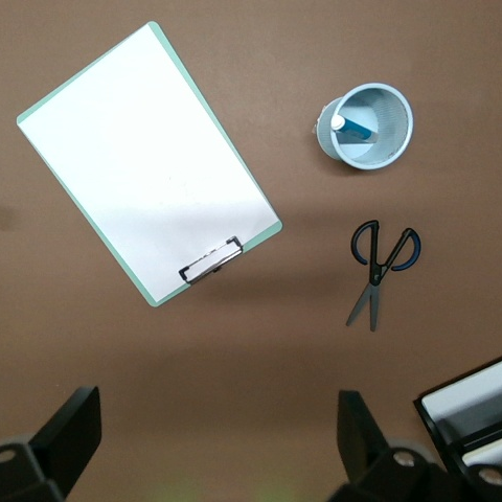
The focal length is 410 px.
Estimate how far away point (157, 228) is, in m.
0.56
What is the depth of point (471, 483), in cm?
9.5
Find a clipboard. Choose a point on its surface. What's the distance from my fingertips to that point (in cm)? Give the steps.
Where the fingertips would meet: at (222, 400), depth ≈ 16.4 cm
Clipboard: at (127, 135), depth ≈ 52.7 cm
Ahead = object depth − fingertip depth = 52.7 − 16.4 = 36.3 cm
Right of the fingertips ≈ -14.9 cm
Down from the fingertips ≈ -21.3 cm
Distance = √(ahead² + right² + down²) = √(36.3² + (-14.9)² + (-21.3)²) = 44.6 cm
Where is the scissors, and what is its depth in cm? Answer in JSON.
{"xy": [378, 269], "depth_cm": 57.1}
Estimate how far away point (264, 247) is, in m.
0.56
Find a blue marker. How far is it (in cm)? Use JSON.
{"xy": [341, 124], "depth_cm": 41.6}
